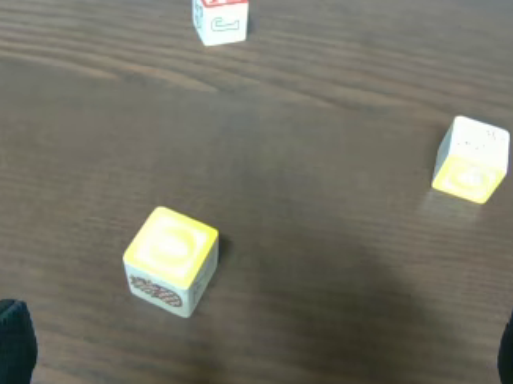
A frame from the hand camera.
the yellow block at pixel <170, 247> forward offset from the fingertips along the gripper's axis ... 9.8 centimetres
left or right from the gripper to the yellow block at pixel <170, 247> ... Left
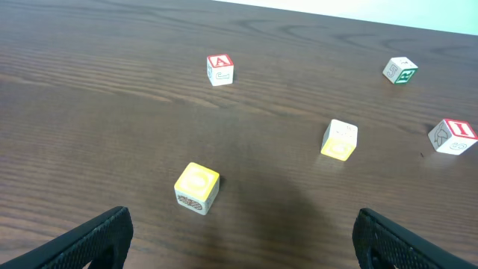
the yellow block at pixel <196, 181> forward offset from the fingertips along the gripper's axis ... 9.8 centimetres
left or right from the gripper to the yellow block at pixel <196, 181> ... Left
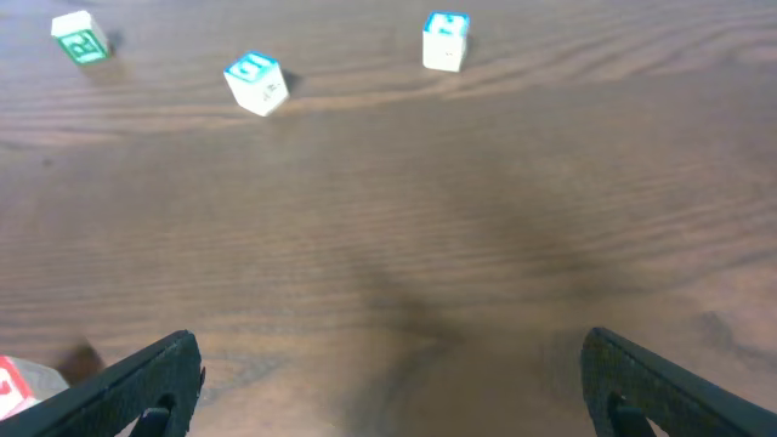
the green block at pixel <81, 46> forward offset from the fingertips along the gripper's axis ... 30.4 centimetres
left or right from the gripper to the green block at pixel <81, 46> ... Left
